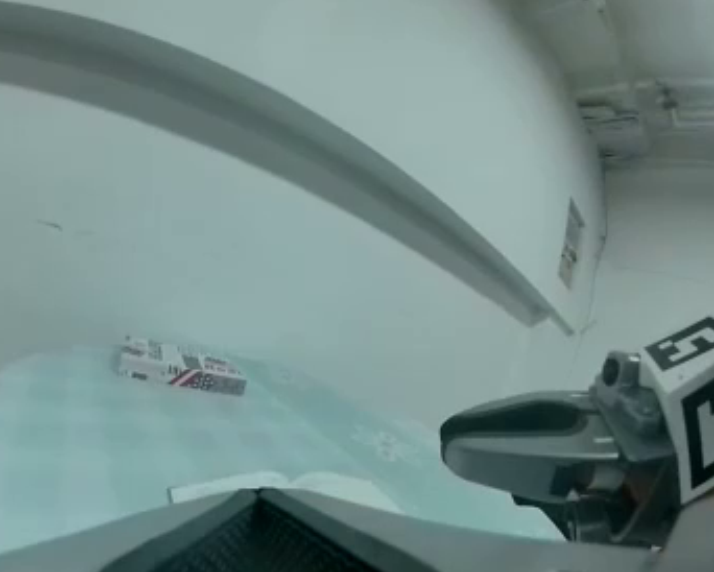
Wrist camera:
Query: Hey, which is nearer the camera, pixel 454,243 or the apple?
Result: not in this picture
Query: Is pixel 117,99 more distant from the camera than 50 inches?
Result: no
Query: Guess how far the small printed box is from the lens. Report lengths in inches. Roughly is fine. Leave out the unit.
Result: 20
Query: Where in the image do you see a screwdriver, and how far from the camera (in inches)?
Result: not found
